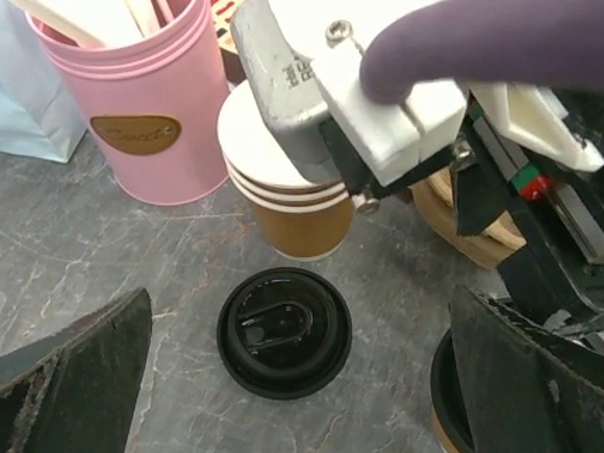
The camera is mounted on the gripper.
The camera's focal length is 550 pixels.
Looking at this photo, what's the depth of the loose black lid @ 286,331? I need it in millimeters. It's about 353 millimeters away.
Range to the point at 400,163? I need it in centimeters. I'd say 10.6 centimeters.
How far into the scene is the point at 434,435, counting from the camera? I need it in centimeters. About 33.2 centimeters from the camera.
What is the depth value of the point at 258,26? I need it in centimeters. Somewhere near 11.6 centimeters.
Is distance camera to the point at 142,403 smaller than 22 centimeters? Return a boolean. False
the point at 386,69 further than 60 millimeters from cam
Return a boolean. True
